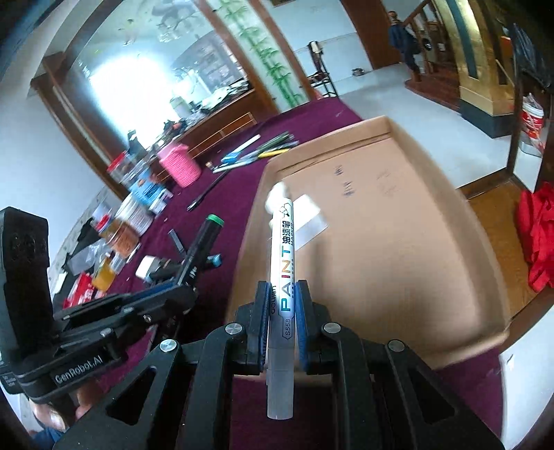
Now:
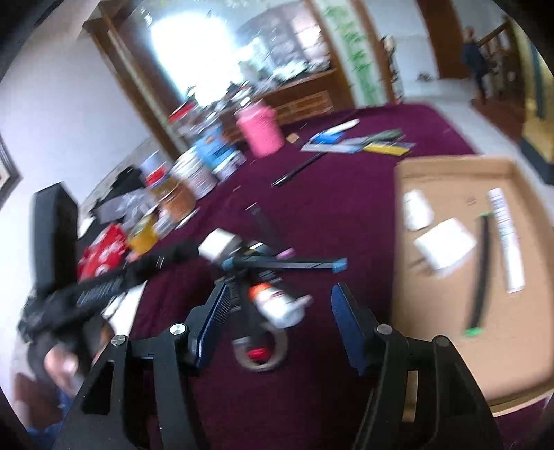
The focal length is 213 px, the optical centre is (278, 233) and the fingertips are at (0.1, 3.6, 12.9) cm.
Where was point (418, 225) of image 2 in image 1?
[274, 210]
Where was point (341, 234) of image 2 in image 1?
[232, 236]
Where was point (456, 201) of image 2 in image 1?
[325, 176]
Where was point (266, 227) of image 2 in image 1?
[178, 245]
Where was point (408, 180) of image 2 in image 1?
[281, 172]
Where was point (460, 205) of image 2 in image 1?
[329, 178]
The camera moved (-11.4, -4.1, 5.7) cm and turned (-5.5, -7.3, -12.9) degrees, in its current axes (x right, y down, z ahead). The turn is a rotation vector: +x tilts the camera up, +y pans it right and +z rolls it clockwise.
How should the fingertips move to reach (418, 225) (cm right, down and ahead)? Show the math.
In image 1: (274, 210)
Lens distortion: too large to triangulate
Depth by eye: about 20.4 cm
Right of the camera: about 15.9 cm
Down from the camera: about -0.9 cm
Offset = (right, down, depth) - fingertips = (15.9, -0.9, 20.4) - (0.1, 3.6, 12.9) = (15.8, -4.5, 7.5) cm
Between the fingers? no
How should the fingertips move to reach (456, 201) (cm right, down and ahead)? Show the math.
In image 1: (325, 176)
Lens distortion: too large to triangulate
Depth by eye: about 20.4 cm
Right of the camera: about 23.3 cm
Down from the camera: about -4.3 cm
Offset = (right, down, depth) - fingertips = (23.3, -4.3, 20.4) - (0.1, 3.6, 12.9) = (23.2, -7.9, 7.5) cm
Between the fingers? no
